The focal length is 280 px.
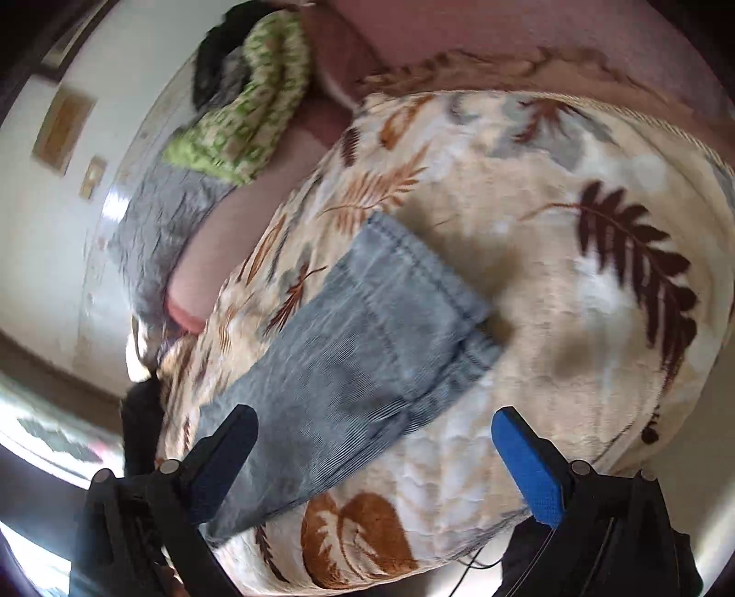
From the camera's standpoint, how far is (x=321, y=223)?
14.78 inches

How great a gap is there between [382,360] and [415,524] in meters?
0.109

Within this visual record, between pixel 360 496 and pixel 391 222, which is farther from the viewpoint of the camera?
pixel 391 222

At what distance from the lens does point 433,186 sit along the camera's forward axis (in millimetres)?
245

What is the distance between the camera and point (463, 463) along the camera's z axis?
0.135m

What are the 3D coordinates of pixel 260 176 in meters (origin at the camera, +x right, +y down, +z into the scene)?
(-0.278, -0.365, 0.594)

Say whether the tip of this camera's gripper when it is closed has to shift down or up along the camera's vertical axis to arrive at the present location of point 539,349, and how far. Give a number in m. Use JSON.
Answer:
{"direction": "up", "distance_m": 0.023}

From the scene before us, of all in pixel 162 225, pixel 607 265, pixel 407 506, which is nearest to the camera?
pixel 607 265

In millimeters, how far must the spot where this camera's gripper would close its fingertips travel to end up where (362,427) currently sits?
47

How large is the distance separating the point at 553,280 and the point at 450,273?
0.209 ft

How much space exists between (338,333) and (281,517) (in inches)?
7.25

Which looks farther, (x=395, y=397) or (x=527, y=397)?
(x=395, y=397)

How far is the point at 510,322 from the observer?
14.4 centimetres

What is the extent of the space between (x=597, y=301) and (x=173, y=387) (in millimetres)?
941

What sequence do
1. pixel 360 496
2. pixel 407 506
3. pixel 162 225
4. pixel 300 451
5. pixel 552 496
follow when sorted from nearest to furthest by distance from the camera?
pixel 552 496
pixel 407 506
pixel 360 496
pixel 300 451
pixel 162 225

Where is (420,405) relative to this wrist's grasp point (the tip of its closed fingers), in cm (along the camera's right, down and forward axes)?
(2.7, 1.1, 3.0)

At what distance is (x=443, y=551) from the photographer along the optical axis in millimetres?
116

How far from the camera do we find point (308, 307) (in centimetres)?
28.9

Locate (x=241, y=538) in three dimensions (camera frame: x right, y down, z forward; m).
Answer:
(-0.155, 0.255, 0.236)

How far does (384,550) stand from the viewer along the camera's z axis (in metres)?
0.140

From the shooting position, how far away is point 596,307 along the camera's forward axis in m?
0.112

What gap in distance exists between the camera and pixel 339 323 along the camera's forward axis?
24.0 cm

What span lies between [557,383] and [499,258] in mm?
86

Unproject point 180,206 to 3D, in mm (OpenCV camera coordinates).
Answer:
(-498, -305, 565)

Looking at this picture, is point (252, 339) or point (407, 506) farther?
point (252, 339)

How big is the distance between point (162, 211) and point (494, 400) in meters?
0.840

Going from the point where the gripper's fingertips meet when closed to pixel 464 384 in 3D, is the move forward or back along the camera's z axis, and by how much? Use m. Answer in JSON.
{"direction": "forward", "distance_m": 0.020}
